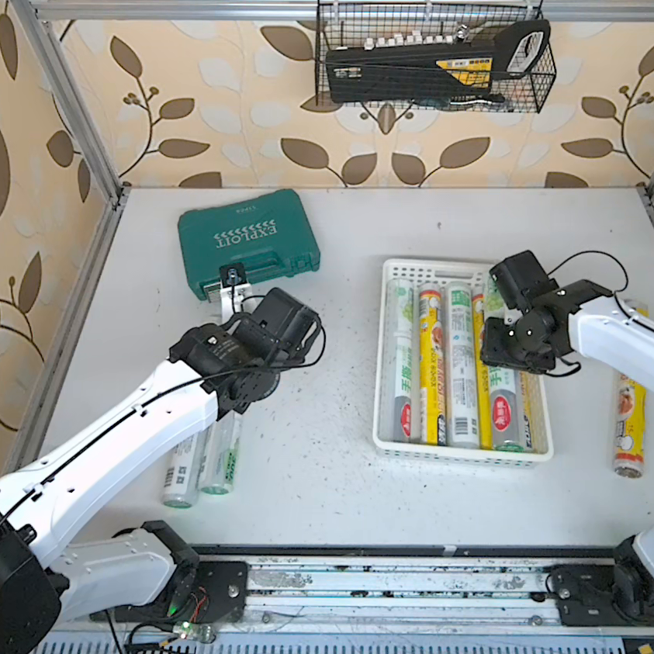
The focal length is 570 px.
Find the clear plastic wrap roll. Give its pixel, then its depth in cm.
(180, 489), 80.8 cm
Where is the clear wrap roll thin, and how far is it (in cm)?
(219, 441), 84.5 cm
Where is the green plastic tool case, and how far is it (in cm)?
(269, 235), 108.3 cm
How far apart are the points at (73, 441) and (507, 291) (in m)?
0.532
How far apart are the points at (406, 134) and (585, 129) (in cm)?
35.5
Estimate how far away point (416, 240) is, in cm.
120.6
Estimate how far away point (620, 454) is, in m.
0.851
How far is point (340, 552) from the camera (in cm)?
81.4
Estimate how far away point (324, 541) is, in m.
0.803
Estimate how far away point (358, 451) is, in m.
0.879
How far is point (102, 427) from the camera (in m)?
0.474
